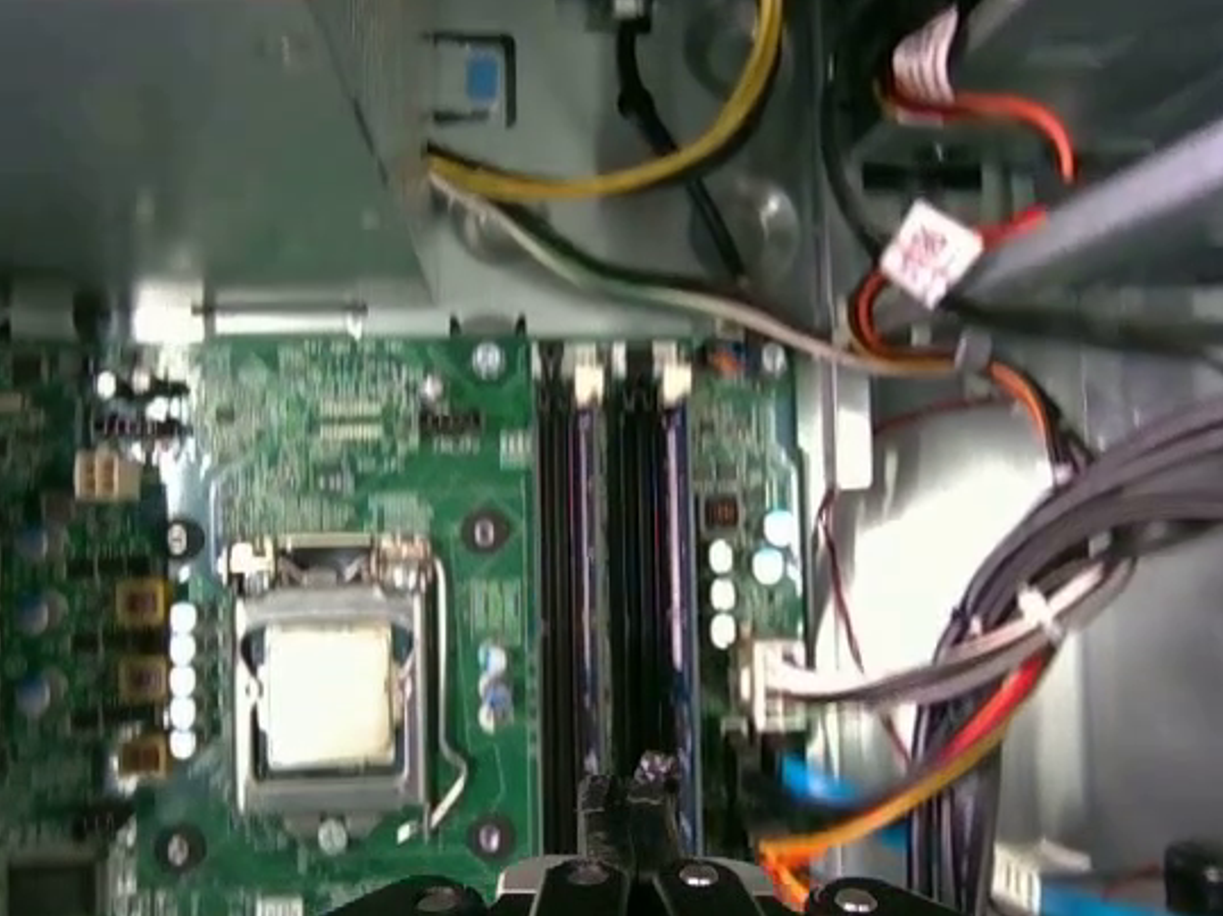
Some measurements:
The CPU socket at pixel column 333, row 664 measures 44 mm across.
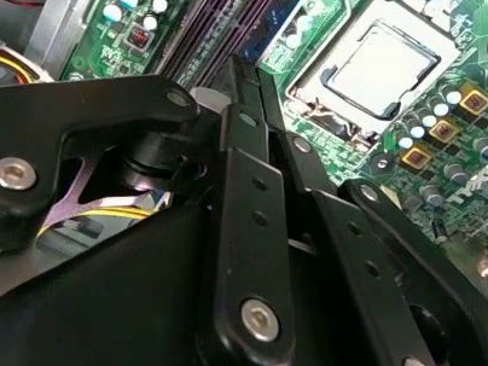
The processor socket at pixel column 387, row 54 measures 57 mm across.
